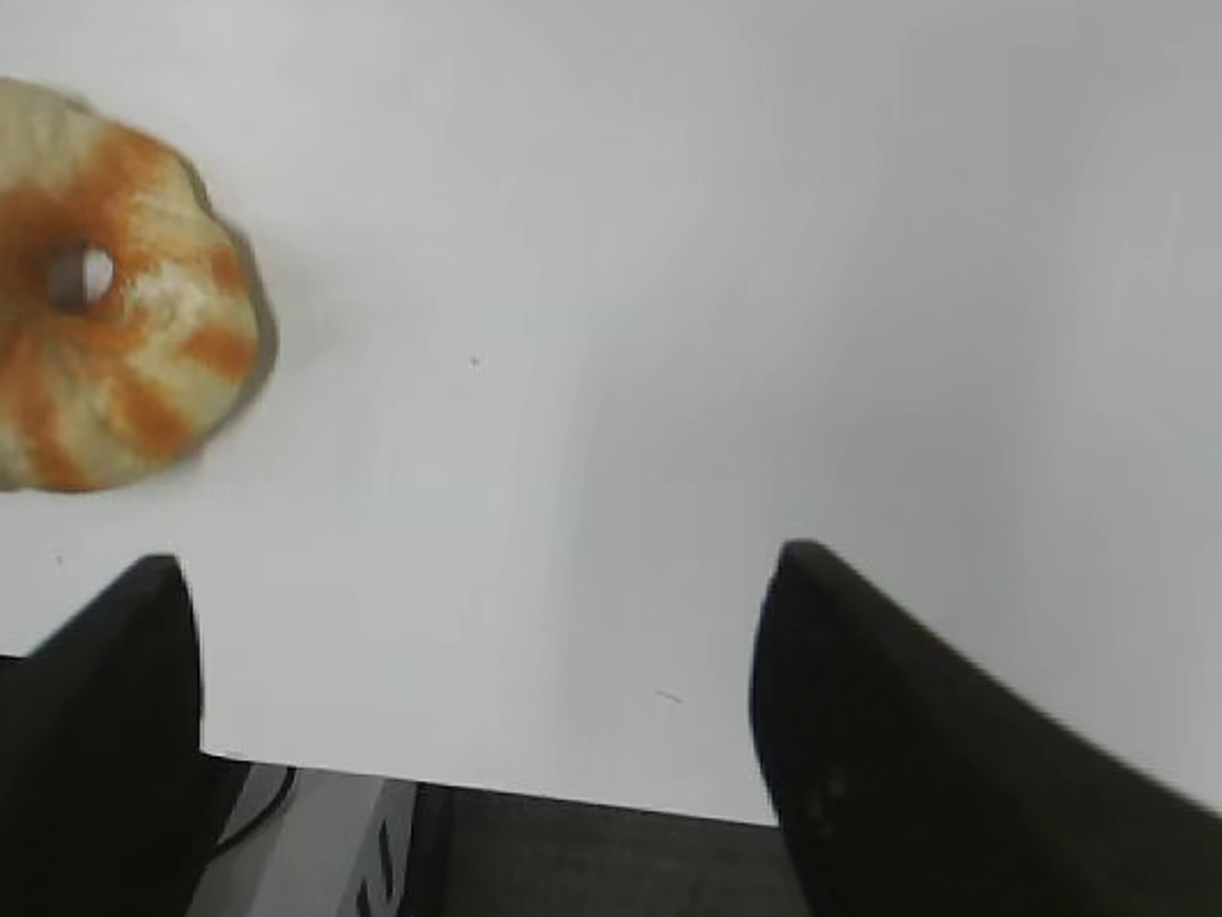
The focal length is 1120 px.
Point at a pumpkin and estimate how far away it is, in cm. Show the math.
Location: (33, 288)
Edge pixels: (40, 86), (40, 490)
Span in the image = 490 − 86 = 404 px
Real span ≈ 10.0 cm
Distance from the camera = focal length × real span ÷ span in the image = 1120 × 10.0 ÷ 404 = 27.7 cm
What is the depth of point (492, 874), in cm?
117.3
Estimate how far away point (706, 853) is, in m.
1.17
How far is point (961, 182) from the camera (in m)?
0.29
